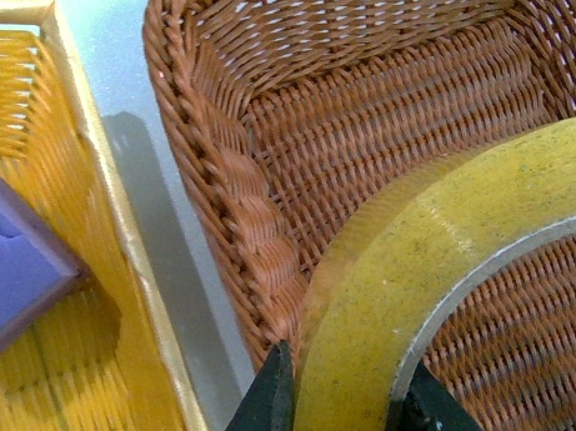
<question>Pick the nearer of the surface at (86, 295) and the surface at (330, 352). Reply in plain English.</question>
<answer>The surface at (86, 295) and the surface at (330, 352) differ in depth, and the closer of them is the surface at (330, 352).</answer>
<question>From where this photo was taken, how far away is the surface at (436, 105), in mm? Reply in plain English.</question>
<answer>The surface at (436, 105) has a depth from the camera of 280mm.</answer>
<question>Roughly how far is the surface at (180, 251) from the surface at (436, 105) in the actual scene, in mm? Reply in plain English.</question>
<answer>Measured point to point, the surface at (180, 251) and the surface at (436, 105) are 160mm apart.</answer>
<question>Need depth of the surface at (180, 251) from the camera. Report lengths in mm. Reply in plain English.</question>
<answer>The surface at (180, 251) appears at a camera distance of 251mm.</answer>
